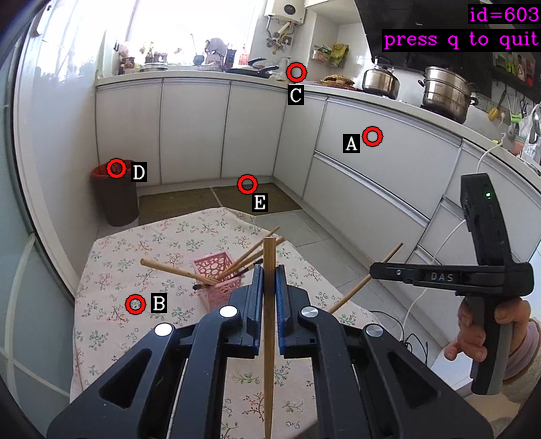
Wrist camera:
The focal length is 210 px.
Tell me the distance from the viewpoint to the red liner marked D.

That's 35.5 inches.

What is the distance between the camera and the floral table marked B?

Roughly 13.9 inches.

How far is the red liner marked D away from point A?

Roughly 51.4 inches.

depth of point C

57.5 inches.

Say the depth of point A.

30.6 inches, roughly.

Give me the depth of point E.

Looks like 60.0 inches.

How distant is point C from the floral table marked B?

75.1 inches

